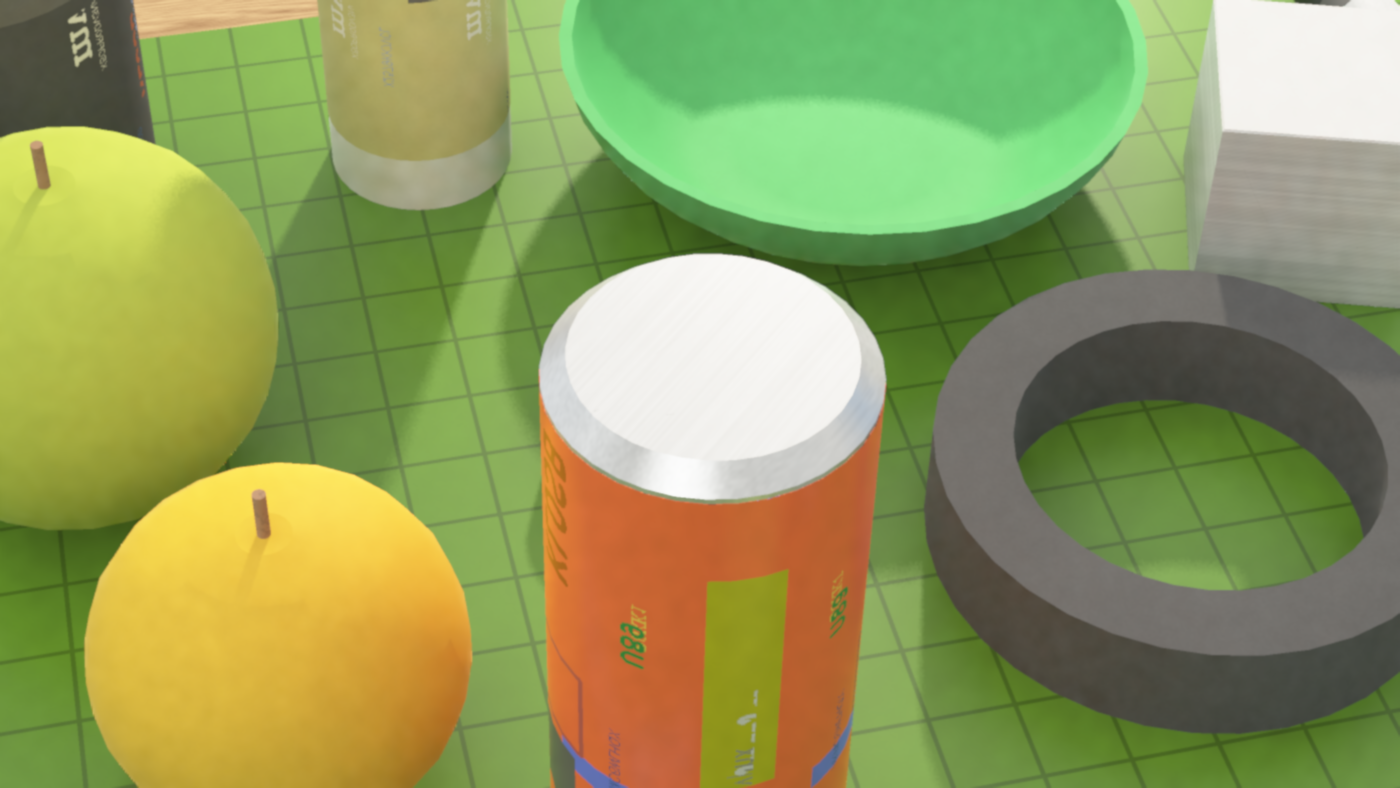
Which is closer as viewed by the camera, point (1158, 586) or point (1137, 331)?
point (1158, 586)

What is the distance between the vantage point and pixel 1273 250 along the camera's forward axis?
0.611 metres

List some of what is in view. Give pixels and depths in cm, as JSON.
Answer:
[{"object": "bowl", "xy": [857, 114], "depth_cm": 65.9}]

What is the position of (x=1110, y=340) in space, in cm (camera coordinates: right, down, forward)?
(8.8, -1.1, 58.1)

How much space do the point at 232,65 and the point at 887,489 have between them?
210 millimetres

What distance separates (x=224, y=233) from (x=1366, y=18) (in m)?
0.264

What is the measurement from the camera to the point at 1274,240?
60.9 cm

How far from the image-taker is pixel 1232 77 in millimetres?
601

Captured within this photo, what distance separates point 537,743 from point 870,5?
23.8cm

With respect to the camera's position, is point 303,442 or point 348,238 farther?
point 348,238

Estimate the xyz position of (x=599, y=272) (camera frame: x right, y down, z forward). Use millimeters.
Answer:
(-23, -28, 623)

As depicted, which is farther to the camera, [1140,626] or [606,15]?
[606,15]

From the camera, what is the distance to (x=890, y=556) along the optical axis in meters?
0.563

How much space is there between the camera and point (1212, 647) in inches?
20.33

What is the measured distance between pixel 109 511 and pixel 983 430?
176 mm

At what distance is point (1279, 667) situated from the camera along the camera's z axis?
20.43 inches

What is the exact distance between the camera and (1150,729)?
533mm

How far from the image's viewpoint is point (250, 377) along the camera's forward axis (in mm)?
539
